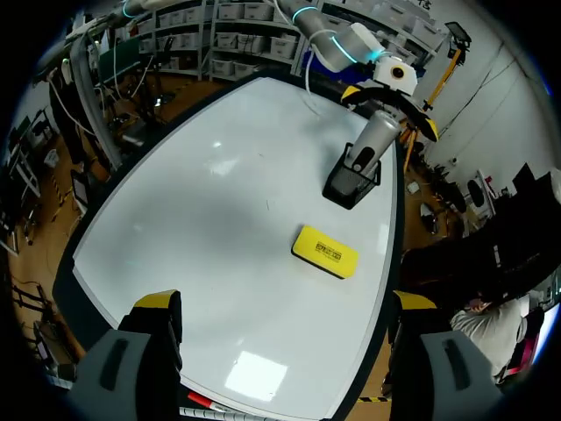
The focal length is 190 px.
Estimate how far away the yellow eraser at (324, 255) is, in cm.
31.1
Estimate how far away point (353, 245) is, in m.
0.331
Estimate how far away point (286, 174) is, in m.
0.375
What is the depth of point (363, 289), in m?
0.293
